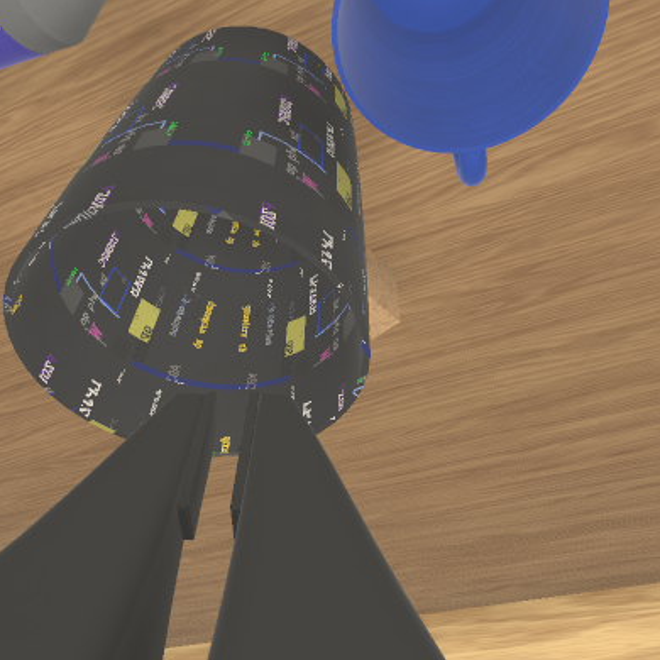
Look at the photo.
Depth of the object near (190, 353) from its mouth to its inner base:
14.3 centimeters
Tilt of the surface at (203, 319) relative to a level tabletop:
88°
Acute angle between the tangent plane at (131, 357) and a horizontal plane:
89°
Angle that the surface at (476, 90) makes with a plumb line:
3°
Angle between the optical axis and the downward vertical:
45°
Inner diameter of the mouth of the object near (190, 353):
10.6 centimeters
